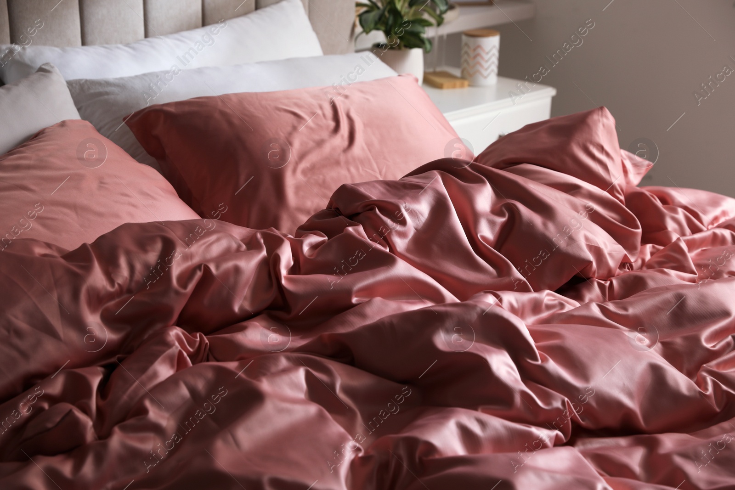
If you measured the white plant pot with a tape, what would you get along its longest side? 0.14 m
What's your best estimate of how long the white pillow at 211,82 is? 0.63 m
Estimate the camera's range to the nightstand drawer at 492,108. 2.60 m
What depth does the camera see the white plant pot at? 2.62 m
